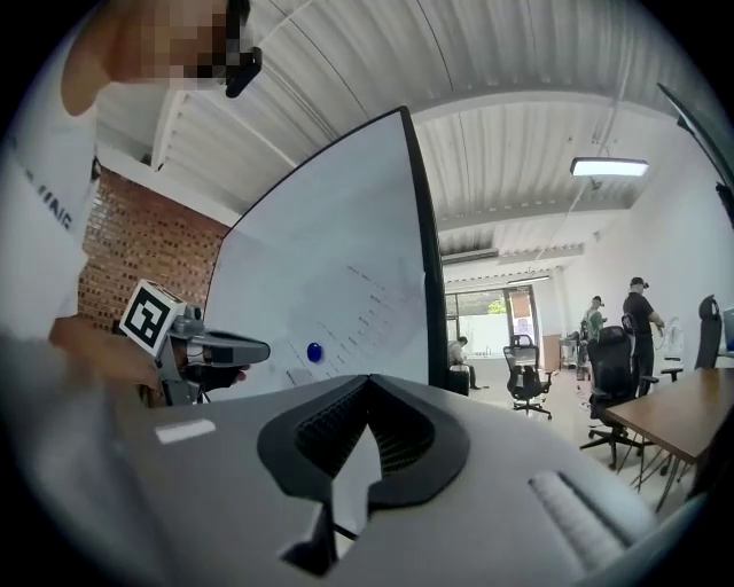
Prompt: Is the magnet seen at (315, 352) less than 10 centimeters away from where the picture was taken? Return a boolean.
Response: false

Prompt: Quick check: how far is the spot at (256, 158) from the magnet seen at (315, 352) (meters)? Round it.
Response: 1.99 meters

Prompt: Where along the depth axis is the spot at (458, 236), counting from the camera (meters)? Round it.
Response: 2.63 meters

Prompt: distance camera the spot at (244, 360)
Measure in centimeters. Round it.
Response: 18 centimeters

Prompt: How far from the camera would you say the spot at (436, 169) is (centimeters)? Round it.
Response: 160 centimeters

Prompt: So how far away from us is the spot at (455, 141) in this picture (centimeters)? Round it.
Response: 125 centimeters

